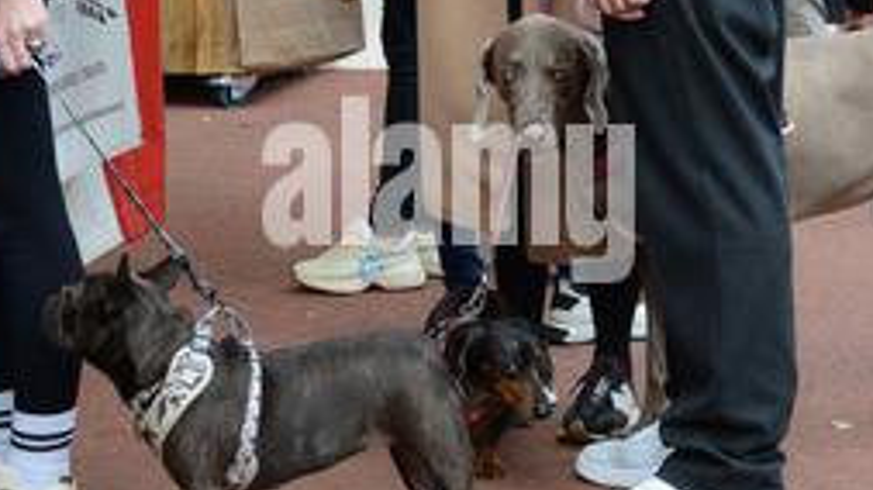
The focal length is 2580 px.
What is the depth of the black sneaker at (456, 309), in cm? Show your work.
Opposite edges: (423, 329), (489, 289)
Physical size across the view ≈ 18.4 cm
Apparent size = √((489 − 423)² + (329 − 289)²) = 77 px
Depth = focal length × physical size ÷ apparent size = 2580 × 18.4 ÷ 77 = 616.5 cm
